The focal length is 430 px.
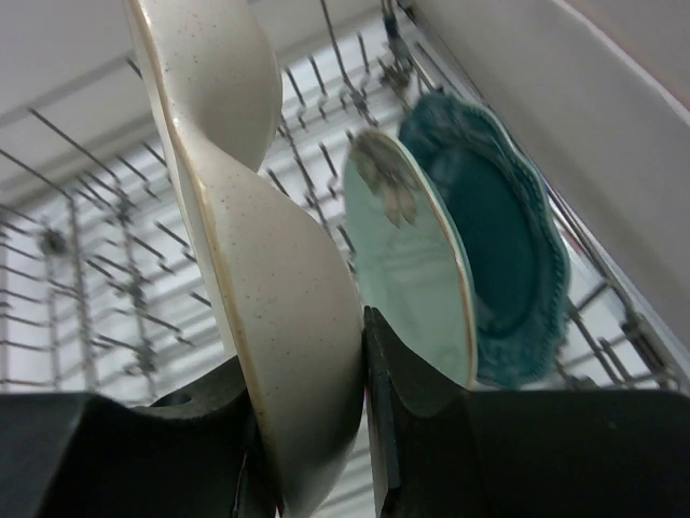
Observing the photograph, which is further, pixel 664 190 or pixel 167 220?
pixel 167 220

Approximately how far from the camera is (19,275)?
0.54 meters

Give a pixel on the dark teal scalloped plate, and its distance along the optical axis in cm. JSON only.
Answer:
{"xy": [506, 248], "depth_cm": 25.0}

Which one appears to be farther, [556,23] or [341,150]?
[341,150]

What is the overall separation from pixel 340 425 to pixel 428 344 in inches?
7.69

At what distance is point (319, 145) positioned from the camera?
1.622 ft

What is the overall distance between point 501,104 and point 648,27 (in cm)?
20.9

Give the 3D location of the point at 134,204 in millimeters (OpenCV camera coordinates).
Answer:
(-254, -69, 505)

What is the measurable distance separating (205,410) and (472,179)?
9.24 inches

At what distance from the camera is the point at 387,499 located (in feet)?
0.23

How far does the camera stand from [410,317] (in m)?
0.32

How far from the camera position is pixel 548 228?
200 mm

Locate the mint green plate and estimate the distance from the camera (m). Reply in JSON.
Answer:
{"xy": [415, 259], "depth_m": 0.287}

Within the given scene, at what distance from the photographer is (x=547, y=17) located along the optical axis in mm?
359

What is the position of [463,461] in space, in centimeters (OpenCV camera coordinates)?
(0.9, 1.6, 3.4)

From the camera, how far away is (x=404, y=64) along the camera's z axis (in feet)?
1.49

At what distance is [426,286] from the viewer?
10.85 inches

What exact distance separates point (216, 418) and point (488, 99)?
529 millimetres

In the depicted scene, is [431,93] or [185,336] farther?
[185,336]
